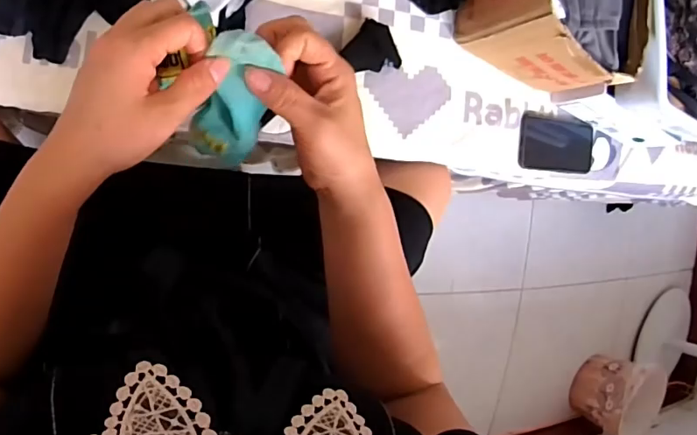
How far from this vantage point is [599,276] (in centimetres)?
153.3

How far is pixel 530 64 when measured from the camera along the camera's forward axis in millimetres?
680

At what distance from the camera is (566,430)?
5.194ft

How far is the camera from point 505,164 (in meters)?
0.785

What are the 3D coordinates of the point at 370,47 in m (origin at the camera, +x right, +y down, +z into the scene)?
(0.032, -0.204, 0.646)

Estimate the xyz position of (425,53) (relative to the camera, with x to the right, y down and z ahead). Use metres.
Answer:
(0.112, -0.212, 0.705)

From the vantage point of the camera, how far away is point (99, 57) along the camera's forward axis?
0.283 metres

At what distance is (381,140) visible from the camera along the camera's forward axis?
0.693m

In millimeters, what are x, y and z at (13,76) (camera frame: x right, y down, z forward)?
(-377, -156, 513)

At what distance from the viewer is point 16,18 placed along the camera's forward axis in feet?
1.550

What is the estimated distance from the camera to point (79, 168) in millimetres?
288

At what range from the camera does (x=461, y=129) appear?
0.737 metres
